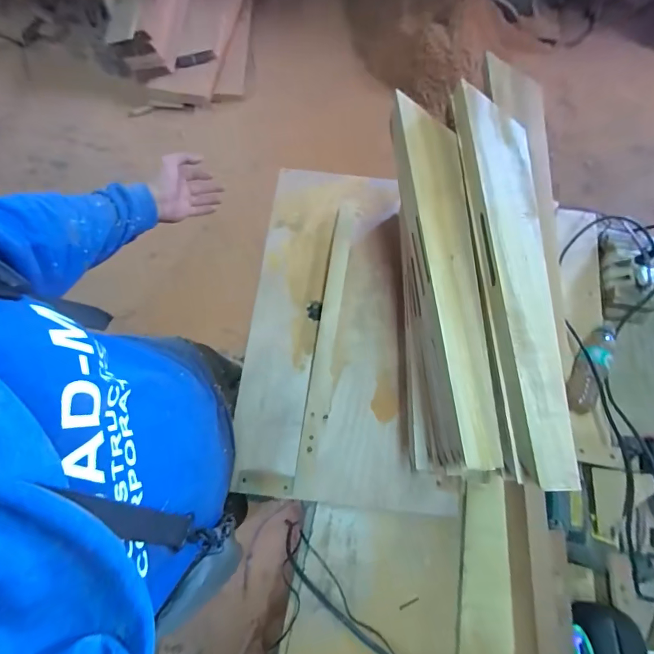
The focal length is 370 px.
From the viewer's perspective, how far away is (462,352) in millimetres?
460

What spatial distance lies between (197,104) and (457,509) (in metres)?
1.971

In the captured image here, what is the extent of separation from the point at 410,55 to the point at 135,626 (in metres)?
2.273

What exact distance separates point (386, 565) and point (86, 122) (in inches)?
82.92

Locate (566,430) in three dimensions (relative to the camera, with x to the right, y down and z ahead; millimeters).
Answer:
(247, 106, 383)

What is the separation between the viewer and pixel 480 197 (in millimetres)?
497

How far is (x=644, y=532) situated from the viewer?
64.7 cm

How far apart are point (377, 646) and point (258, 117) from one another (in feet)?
6.755

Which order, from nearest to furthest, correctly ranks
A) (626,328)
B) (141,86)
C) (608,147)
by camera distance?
(626,328), (141,86), (608,147)

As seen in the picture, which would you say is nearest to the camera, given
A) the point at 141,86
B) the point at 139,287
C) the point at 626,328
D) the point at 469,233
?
the point at 469,233

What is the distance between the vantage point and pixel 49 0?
1658mm

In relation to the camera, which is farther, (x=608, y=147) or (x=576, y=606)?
(x=608, y=147)

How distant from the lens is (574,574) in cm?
59.7

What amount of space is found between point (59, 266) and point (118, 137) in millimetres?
1631

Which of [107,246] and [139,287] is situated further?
[139,287]

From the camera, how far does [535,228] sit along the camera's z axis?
1.567 feet

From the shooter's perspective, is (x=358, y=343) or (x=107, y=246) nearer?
(x=107, y=246)

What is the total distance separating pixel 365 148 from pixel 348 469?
66.62 inches

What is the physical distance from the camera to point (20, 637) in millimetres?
176

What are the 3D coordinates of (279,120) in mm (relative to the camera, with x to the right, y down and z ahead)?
(-242, -1047, 1882)

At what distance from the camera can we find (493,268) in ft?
1.537

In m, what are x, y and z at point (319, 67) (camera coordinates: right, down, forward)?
(-0.039, -1.333, 1.905)

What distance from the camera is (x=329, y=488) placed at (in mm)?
663
